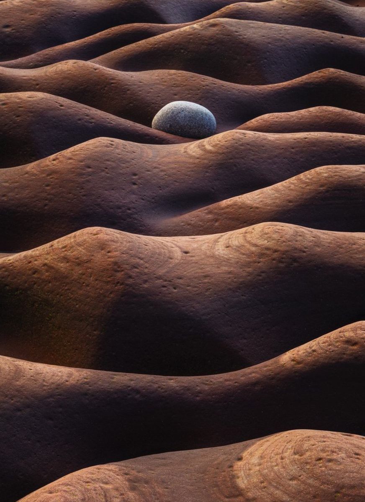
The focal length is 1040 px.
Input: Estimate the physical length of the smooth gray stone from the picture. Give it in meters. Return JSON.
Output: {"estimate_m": 0.17}
